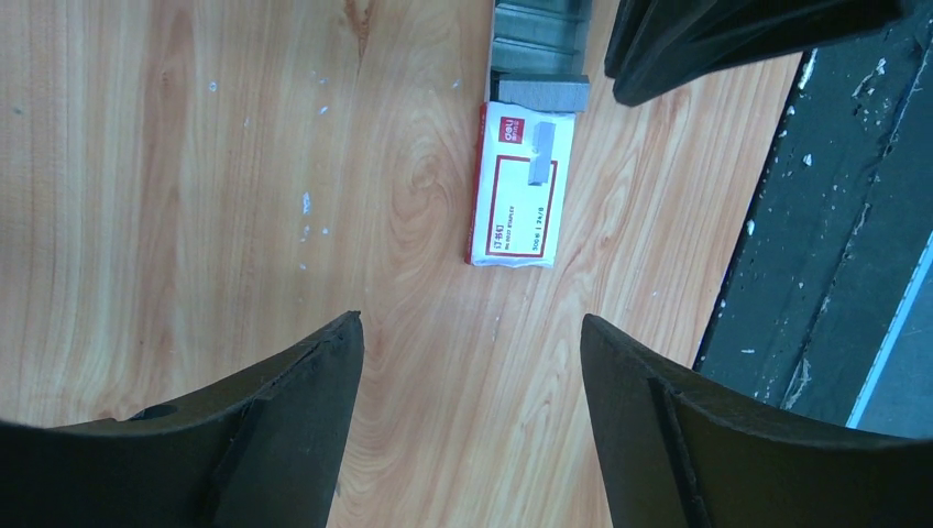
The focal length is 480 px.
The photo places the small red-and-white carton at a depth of 195mm.
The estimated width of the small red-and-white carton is 39mm.
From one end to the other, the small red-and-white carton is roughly 66mm.
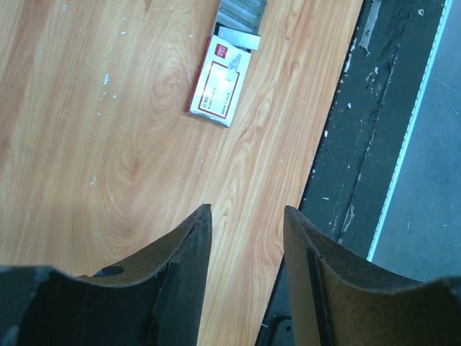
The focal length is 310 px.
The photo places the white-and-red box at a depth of 265mm.
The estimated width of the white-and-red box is 39mm.
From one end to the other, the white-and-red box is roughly 66mm.
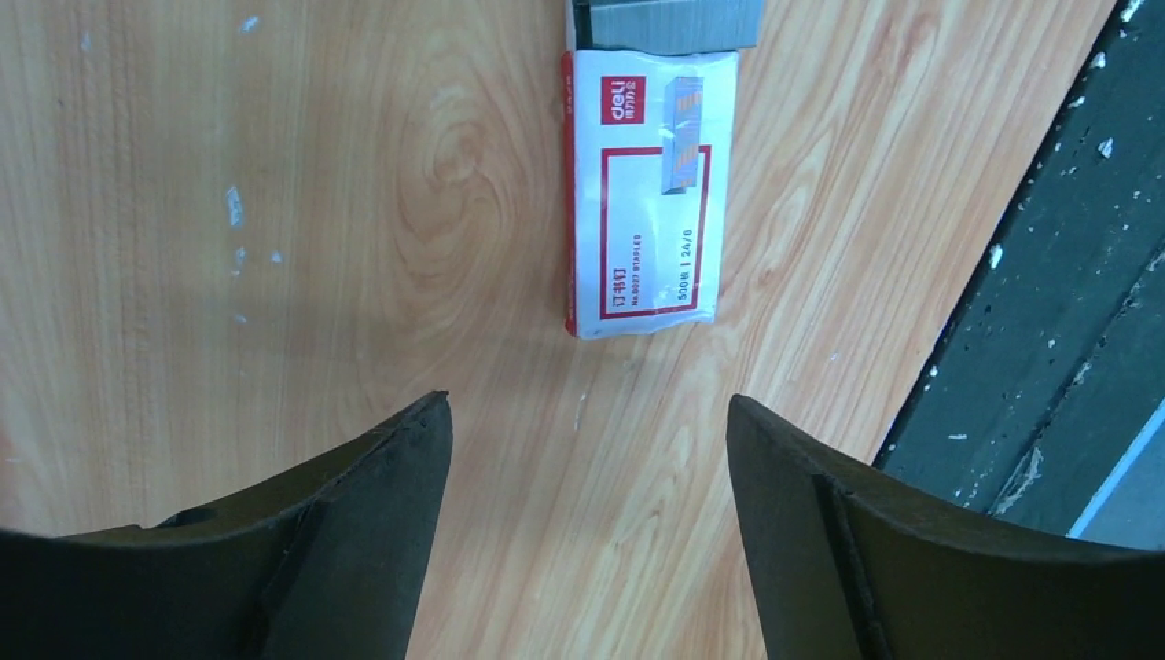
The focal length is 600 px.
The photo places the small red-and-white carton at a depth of 131mm.
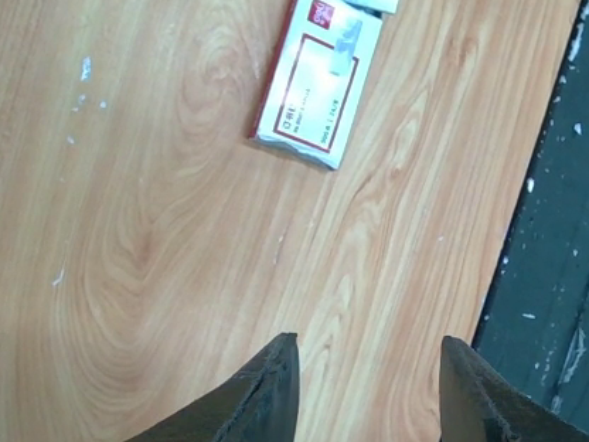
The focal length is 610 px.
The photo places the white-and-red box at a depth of 255mm.
